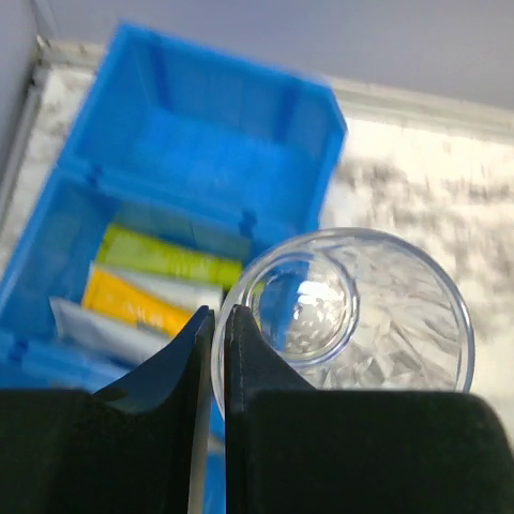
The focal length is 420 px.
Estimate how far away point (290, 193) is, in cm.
46.9
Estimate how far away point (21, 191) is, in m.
0.46
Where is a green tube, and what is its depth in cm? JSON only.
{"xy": [169, 257], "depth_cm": 42.6}
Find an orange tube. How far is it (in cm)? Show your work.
Position in the image: (137, 305)
Edge pixels: (129, 323), (143, 290)
Size in pixels = sqrt((143 - 129)^2 + (323 - 290)^2) = 36 px
Real size ≈ 3.3 cm
Depth = focal length * real size / size in pixels = 420 * 3.3 / 36 = 38.5 cm
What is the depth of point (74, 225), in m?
0.39
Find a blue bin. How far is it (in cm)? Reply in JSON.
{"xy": [217, 139], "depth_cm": 48.2}
